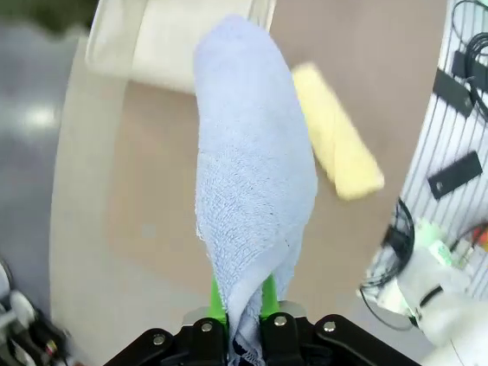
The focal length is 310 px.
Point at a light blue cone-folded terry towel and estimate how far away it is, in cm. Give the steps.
Pixel: (254, 162)
Edges: (195, 200), (314, 199)
Span in the image = √((314 - 195)² + (200 - 199)²) = 119 px
True span ≈ 5.9 cm
Depth = focal length · true span / span in the image = 310 · 5.9 / 119 = 15.4 cm
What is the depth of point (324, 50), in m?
0.498
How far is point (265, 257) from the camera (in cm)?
12.4
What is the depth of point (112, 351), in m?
2.155
